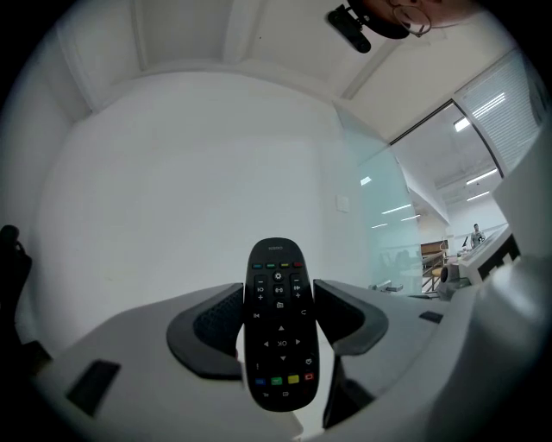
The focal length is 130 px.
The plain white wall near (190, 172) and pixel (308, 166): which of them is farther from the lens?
I think pixel (308, 166).
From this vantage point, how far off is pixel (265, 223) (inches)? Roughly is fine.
Somewhere near 19 inches.
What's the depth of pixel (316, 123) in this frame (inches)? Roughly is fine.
About 29 inches.
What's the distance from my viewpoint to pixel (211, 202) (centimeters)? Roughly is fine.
About 45 centimeters from the camera.
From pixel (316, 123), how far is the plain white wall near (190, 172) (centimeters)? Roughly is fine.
Just about 81 centimeters.
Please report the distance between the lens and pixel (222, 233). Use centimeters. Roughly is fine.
43 centimeters or so.
